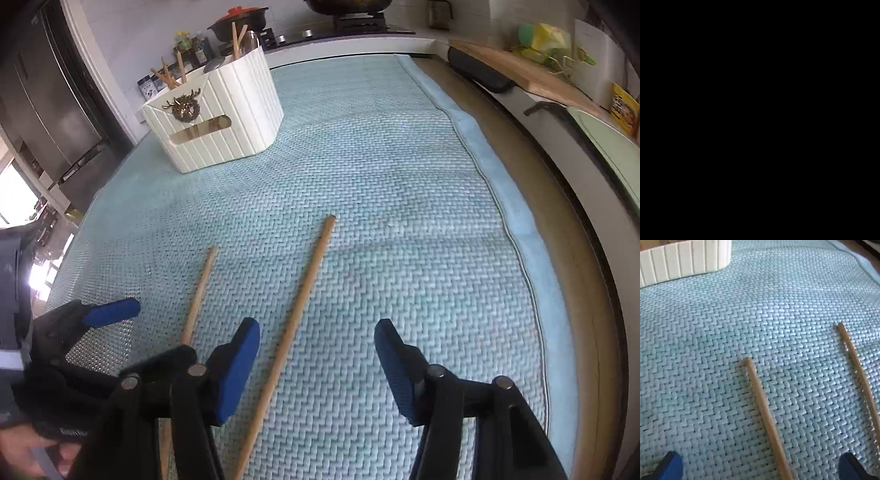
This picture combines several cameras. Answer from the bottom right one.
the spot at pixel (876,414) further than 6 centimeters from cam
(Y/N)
Y
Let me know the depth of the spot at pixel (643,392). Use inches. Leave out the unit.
5.3
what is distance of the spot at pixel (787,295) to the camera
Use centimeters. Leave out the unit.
22.2
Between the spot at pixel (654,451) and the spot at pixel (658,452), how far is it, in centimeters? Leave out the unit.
0.3
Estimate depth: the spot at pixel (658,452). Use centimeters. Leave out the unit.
11.0
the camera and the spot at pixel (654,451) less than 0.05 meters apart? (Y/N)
N
